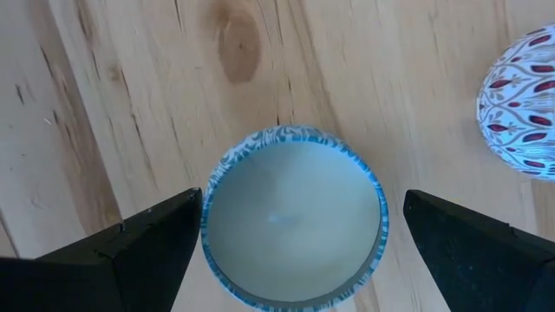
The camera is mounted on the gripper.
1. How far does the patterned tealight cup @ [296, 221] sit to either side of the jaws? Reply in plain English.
It's 4 millimetres left.
